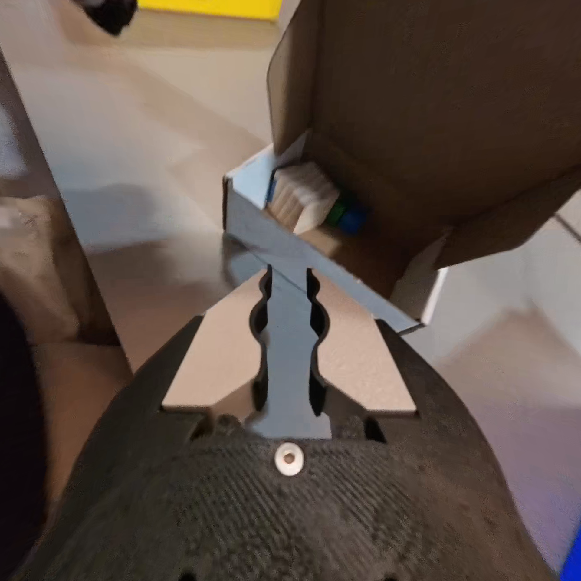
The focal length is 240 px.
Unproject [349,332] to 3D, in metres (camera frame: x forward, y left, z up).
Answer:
(0.087, -0.021, -0.015)

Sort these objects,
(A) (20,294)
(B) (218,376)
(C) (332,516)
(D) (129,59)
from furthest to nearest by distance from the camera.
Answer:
(D) (129,59) > (A) (20,294) > (B) (218,376) > (C) (332,516)

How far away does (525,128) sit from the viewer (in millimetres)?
105

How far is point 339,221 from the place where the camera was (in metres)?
0.226

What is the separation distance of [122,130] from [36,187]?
44.5 cm

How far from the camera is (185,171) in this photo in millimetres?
215

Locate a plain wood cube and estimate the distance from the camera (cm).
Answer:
(301, 198), 19.0 cm

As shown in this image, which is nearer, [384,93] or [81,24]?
[384,93]

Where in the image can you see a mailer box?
[314, 260]

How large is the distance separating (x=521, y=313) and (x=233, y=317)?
31.8cm

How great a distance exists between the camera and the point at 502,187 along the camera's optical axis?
132mm

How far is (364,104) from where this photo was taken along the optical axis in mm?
147

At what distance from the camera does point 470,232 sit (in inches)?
6.10

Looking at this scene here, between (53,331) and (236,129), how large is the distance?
25.6cm

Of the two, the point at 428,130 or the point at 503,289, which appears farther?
the point at 503,289

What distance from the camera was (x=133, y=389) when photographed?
2.65 inches

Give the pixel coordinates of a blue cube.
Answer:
(353, 218)

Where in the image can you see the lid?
(440, 126)

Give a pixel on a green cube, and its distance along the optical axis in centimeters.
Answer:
(336, 214), 22.0 centimeters

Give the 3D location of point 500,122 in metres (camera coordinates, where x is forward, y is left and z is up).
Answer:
(0.109, -0.094, 0.075)

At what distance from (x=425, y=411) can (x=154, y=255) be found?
0.182 metres

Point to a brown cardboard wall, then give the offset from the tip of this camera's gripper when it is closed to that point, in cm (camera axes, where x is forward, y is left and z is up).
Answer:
(37, 235), offset (8.0, 24.1, 3.8)

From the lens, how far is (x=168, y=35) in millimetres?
294
